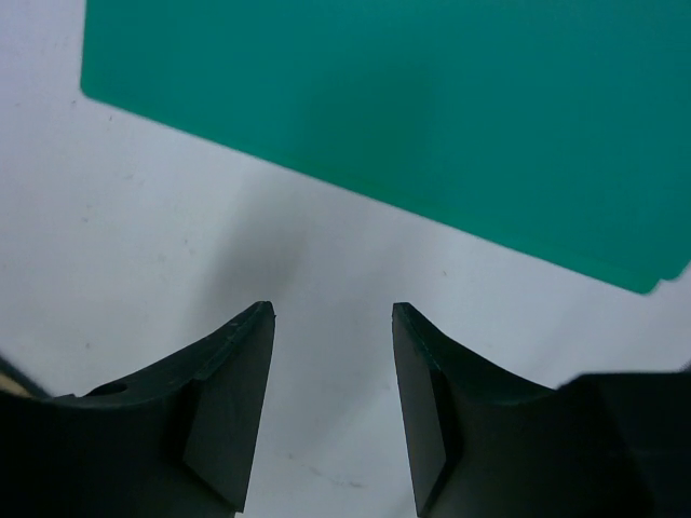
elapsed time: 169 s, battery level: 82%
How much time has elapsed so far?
The elapsed time is 169 s.

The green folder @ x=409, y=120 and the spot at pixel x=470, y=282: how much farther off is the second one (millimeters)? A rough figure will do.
37 mm.

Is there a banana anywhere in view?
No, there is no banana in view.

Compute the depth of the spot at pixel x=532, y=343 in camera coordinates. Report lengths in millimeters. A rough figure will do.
244 mm.

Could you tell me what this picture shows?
Two dark gripper fingers reach in from the bottom over a pale surface, with a flat green item with rounded corners lying at the top.

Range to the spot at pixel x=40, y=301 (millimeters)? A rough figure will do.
240 mm.

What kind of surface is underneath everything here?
It is a plain, whitish surface with a few small marks and soft shadows.

